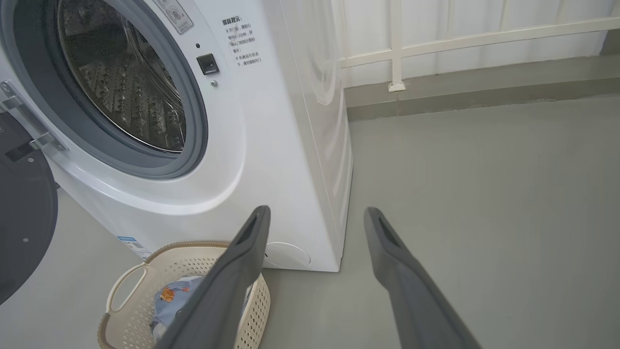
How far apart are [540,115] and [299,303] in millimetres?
992

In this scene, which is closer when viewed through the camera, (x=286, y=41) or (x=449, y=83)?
(x=286, y=41)

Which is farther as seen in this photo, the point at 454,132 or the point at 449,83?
the point at 449,83

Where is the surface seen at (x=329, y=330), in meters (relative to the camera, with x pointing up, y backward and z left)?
(-0.291, -0.444, -0.037)

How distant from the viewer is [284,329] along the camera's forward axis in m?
0.46

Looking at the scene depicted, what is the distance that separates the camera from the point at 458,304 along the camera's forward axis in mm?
423

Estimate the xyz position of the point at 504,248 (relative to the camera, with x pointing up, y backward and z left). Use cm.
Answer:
(-15.0, -47.8, -39.8)

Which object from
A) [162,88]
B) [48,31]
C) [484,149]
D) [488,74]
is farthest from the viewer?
[488,74]

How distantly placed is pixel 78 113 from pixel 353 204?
63.6cm

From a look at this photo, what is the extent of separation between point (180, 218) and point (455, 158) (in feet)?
2.50

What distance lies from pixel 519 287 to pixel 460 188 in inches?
10.66

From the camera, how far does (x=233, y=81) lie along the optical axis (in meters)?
0.28

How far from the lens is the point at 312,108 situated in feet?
1.15

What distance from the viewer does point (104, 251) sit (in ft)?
2.59

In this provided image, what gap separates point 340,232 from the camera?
52.4 centimetres

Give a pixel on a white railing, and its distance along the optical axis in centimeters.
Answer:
(397,49), 94.8 centimeters

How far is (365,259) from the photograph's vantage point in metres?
0.54

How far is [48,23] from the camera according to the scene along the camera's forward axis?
13.35 inches
